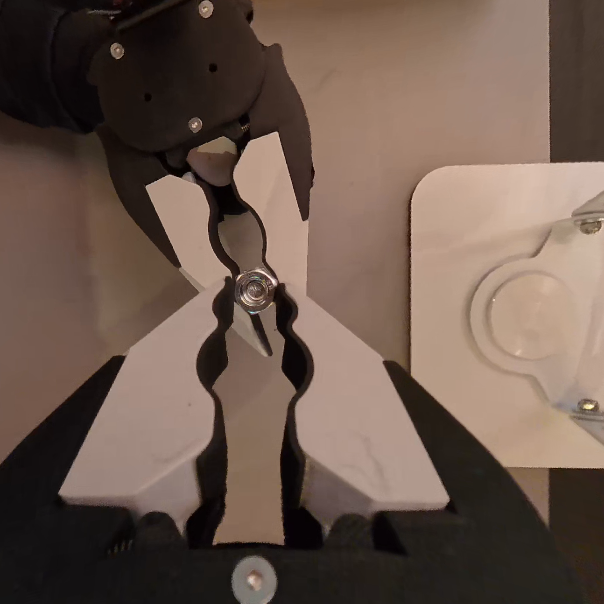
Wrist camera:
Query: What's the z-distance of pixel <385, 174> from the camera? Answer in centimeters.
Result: Around 30.8 cm.
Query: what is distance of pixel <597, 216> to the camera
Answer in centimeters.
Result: Around 28.6 cm.
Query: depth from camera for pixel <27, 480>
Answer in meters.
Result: Around 0.058 m.
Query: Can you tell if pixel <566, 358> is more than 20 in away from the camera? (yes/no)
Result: No.
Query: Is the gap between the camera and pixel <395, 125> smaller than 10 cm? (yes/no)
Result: No.
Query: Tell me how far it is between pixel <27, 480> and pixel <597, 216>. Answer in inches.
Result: Around 13.5 in.
